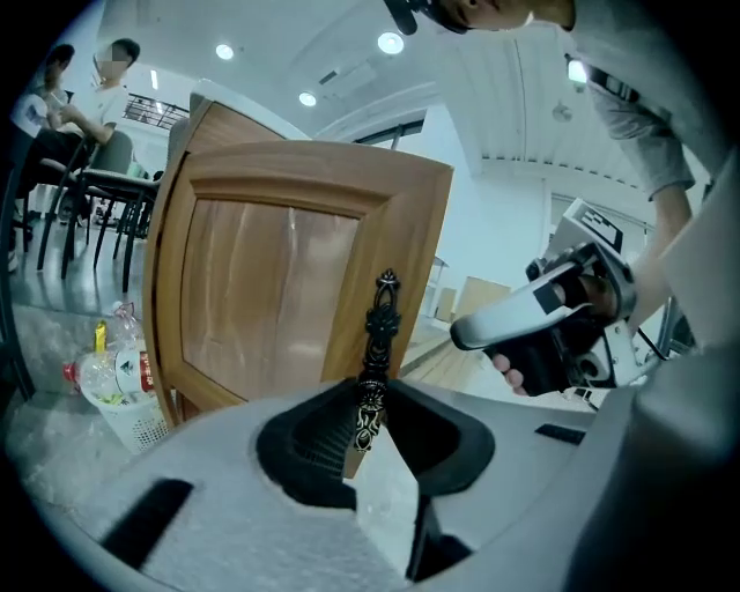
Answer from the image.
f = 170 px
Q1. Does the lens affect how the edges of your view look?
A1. Yes, the wide fisheye lens bends the scene and leaves the corners dark.

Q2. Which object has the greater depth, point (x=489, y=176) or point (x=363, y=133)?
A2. Point (x=363, y=133)

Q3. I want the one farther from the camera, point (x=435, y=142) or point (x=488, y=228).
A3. Point (x=435, y=142)

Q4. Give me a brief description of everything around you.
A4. You are in a bright indoor room with your gripper's dark fingers at the handle of a wooden cabinet door. On the right, a person in a light short-sleeved top is holding another handheld device, and on the left people are sitting on chairs. A white basket filled with plastic bottles and other items stands on the floor at the lower left.

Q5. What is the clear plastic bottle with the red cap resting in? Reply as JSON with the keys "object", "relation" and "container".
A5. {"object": "clear plastic bottle with a red cap", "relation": "in", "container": "white basket"}

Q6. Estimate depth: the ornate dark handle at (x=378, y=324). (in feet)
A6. 0.3 feet

